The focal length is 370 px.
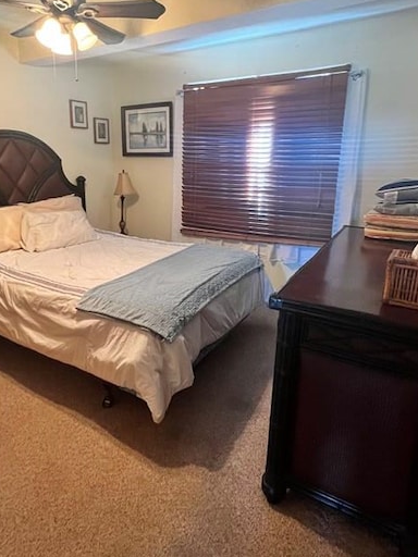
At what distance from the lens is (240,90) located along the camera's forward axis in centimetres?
327

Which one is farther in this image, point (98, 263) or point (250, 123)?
point (250, 123)

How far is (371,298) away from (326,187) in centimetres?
198

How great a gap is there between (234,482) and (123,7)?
2384 mm

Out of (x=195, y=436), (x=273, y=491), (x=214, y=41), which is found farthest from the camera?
(x=214, y=41)

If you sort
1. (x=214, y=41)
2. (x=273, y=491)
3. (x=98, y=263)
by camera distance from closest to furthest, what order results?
1. (x=273, y=491)
2. (x=98, y=263)
3. (x=214, y=41)

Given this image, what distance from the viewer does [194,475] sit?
1801 millimetres

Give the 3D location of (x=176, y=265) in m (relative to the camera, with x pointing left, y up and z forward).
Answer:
(0.23, 0.10, 2.57)

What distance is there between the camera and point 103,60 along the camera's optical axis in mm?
3616

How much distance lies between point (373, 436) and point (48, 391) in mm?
1770

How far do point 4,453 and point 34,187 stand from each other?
2.39 metres

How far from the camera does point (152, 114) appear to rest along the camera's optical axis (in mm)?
3784

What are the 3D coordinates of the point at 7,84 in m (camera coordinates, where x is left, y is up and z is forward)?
(1.78, 1.72, 2.96)

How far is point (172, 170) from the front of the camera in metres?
3.86

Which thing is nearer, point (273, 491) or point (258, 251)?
point (273, 491)

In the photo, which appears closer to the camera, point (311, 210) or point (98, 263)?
point (98, 263)

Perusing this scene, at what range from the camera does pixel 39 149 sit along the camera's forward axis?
3.32 m

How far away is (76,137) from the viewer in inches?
146

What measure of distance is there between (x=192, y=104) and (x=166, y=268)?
6.24 ft

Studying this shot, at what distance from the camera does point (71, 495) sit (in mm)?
1637

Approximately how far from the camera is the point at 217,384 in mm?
2441

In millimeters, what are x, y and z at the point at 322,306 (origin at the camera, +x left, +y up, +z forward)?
(-372, -83, 1333)

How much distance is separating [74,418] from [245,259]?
1.55 metres
